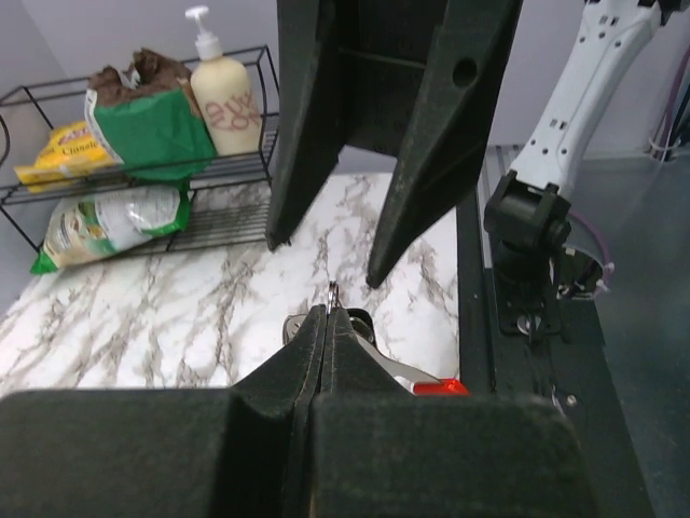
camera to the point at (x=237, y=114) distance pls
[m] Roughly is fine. 0.58 meters
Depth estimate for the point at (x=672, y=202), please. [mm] 614 millimeters
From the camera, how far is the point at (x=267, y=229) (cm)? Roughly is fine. 17 centimeters
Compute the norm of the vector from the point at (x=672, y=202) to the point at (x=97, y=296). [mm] 890 millimeters
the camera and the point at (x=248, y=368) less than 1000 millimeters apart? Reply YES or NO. YES
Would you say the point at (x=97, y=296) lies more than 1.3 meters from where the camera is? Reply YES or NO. NO
